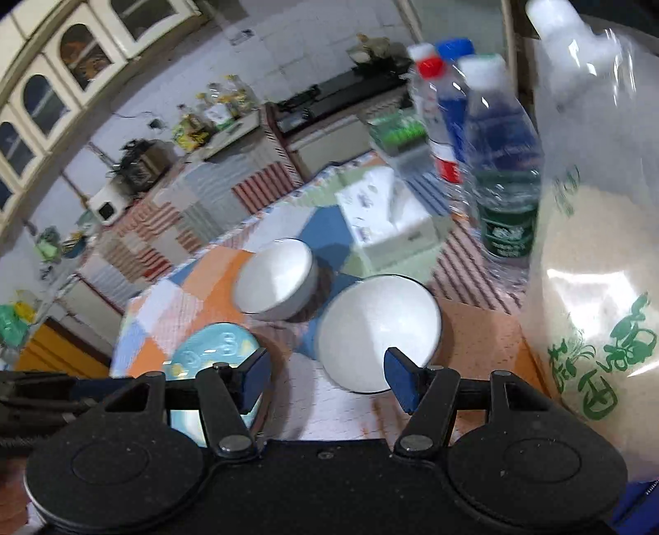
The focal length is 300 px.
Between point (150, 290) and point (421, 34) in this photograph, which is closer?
point (150, 290)

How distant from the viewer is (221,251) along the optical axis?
591 millimetres

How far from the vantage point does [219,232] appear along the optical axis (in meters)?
1.368

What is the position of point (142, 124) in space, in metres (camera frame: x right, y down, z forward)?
(-0.969, -0.855, 1.265)

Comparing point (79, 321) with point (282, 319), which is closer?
point (282, 319)

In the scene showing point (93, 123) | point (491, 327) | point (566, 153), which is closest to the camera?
point (566, 153)

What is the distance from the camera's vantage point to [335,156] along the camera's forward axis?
1.232 m

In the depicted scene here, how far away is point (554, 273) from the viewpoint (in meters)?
0.135

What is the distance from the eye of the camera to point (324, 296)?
39.0 cm

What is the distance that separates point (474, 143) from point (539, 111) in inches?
2.24

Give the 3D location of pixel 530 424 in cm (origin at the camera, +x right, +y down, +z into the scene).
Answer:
(4.8, 3.3, 5.5)

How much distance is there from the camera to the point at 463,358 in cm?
26.1

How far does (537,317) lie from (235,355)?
329 millimetres

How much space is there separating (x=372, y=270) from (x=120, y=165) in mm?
1532

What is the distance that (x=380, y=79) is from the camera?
1064 millimetres

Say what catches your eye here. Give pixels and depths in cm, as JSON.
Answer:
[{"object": "plate", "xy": [214, 350], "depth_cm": 38.6}]

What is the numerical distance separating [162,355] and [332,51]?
5.027 feet

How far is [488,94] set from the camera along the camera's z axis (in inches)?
5.91
